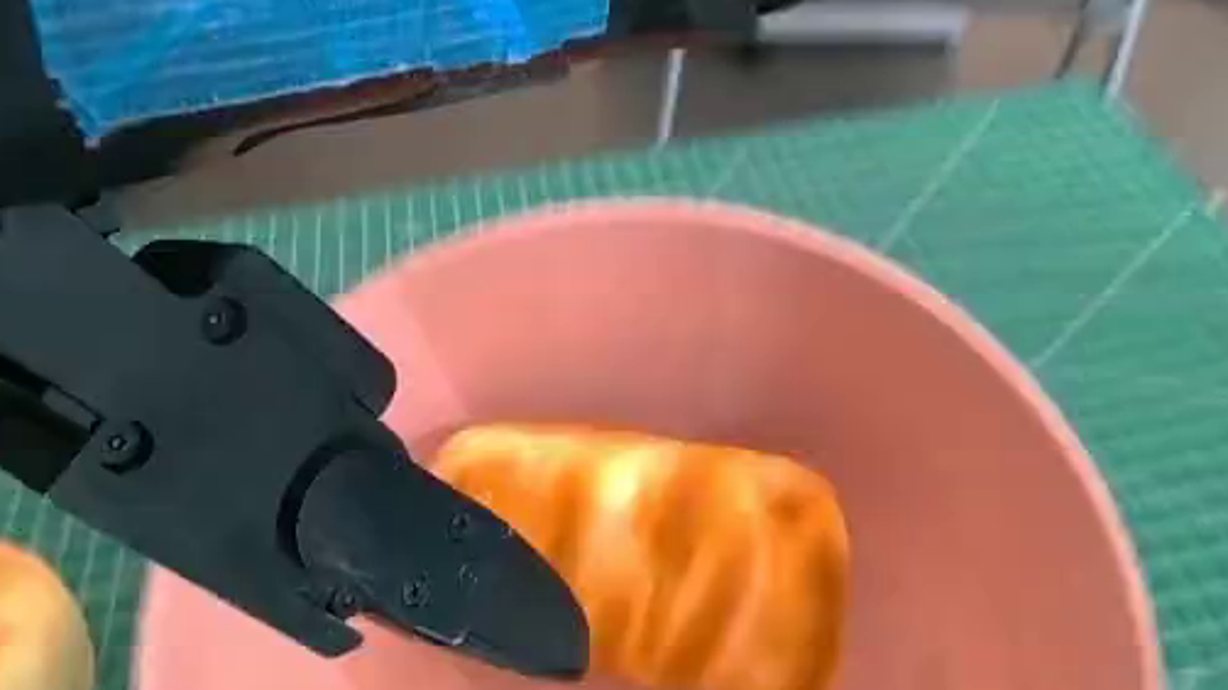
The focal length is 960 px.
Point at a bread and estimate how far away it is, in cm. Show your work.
Position in the image: (698, 551)
Opposite edges: (615, 673), (659, 438)
Size in pixels = √((659 − 615)² + (673 − 438)²) = 239 px
Physical size ≈ 5.7 cm
Depth = focal length × physical size ÷ size in pixels = 960 × 5.7 ÷ 239 = 22.9 cm
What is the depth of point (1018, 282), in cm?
36.7
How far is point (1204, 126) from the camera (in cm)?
141.6
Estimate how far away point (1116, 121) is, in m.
0.434
